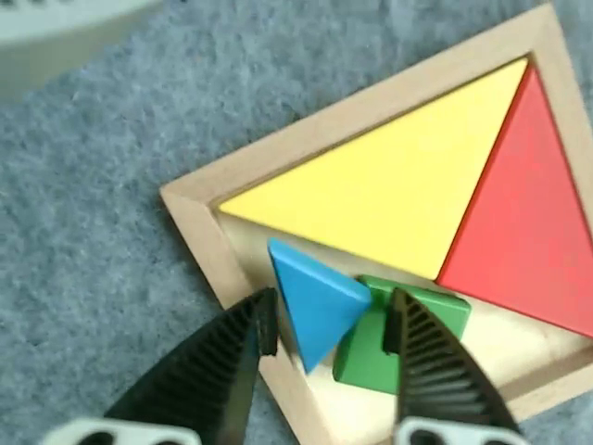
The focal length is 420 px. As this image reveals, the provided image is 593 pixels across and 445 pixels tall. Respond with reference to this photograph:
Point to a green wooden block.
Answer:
(380,356)

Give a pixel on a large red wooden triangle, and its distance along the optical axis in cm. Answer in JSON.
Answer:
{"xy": [528, 213], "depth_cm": 12.5}

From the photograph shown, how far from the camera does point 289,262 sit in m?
0.11

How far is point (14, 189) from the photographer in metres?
0.12

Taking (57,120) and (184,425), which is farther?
(57,120)

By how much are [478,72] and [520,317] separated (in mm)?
80

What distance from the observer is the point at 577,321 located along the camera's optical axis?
13.3 cm

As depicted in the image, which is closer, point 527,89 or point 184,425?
point 184,425

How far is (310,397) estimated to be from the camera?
136 mm

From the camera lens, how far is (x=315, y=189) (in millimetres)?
121

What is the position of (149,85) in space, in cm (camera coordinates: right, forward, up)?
(-4.6, 12.2, 4.0)

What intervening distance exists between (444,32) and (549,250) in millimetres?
73

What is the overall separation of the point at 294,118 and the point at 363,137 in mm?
22

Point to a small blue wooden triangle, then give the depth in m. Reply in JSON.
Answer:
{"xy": [315, 297], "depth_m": 0.118}

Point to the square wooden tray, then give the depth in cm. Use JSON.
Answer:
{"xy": [199, 233], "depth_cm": 12.3}

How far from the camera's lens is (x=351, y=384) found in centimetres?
13.2

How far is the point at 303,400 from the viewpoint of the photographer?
135 millimetres

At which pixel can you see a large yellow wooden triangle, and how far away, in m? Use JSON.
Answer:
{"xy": [389, 185], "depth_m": 0.122}

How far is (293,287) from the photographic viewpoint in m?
0.12

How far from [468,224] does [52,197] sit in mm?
125

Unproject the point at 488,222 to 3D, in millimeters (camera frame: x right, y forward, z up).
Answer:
(54, 125, 0)
